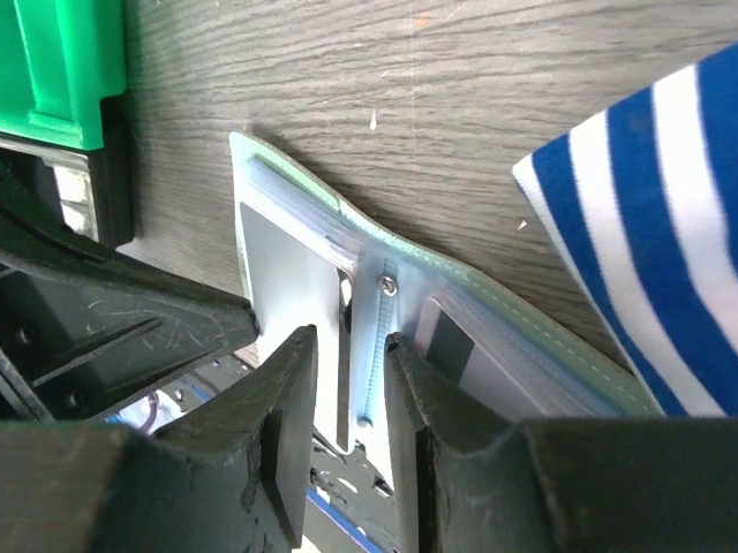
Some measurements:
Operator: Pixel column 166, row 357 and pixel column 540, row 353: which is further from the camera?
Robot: Pixel column 166, row 357.
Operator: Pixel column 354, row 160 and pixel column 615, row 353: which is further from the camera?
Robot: Pixel column 354, row 160.
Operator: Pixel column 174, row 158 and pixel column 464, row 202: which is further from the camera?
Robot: Pixel column 174, row 158.
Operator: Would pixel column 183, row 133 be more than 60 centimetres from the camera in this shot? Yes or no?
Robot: No.
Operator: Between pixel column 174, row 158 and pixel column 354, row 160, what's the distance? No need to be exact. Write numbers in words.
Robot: Fourteen centimetres.
